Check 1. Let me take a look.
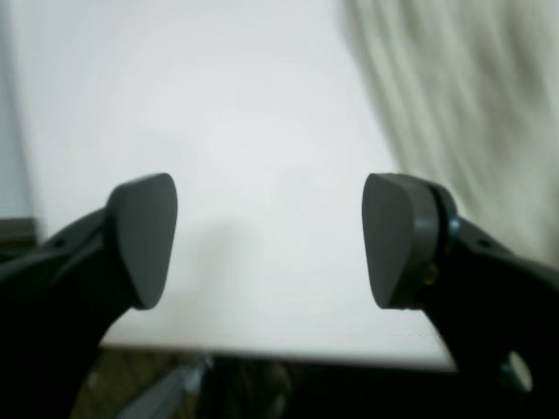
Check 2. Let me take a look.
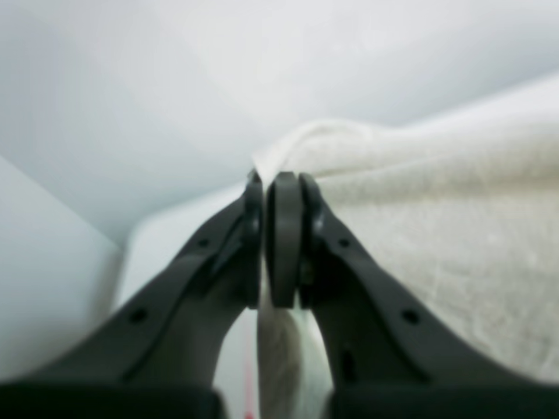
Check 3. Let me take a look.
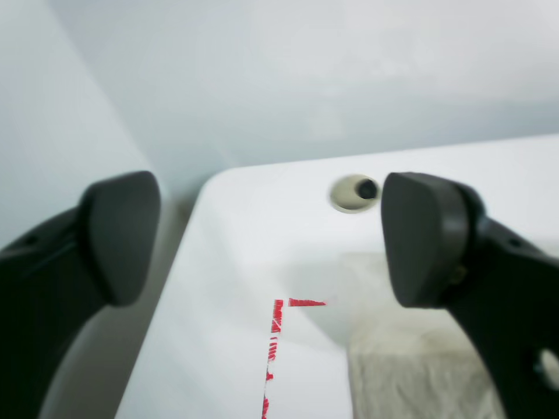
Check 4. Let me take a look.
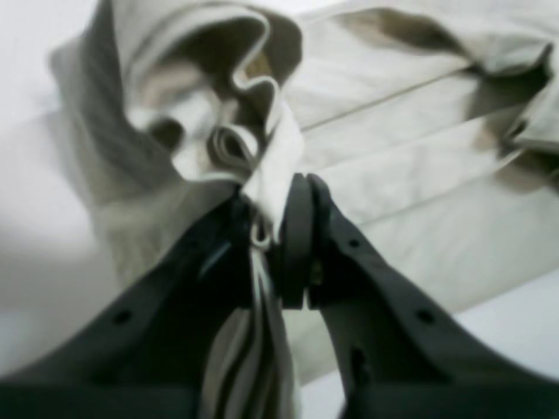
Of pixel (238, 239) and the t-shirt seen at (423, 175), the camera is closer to pixel (238, 239).
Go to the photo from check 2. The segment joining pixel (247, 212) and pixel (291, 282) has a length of 26 mm.
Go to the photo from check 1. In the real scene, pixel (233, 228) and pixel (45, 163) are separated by 235 mm, point to point.
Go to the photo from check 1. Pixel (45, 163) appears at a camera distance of 318 mm.
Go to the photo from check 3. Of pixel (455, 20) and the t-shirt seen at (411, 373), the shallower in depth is the t-shirt seen at (411, 373).
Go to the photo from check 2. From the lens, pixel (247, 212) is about 95 mm away.
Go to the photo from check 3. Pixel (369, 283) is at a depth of 318 mm.
